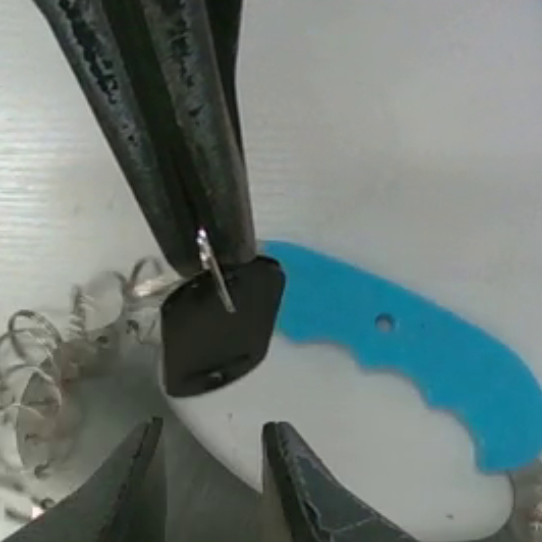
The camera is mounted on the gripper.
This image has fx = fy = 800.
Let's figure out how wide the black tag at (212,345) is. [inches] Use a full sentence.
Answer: Edge to edge, the black tag at (212,345) spans 0.7 inches.
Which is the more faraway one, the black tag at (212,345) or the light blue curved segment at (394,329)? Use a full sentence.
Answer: Depth comparison of the black tag at (212,345) and the light blue curved segment at (394,329): the farther is the light blue curved segment.
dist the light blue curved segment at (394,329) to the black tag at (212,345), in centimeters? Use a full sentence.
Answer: The estimated distance from the black tag at (212,345) to the light blue curved segment at (394,329) is 12.6 centimeters.
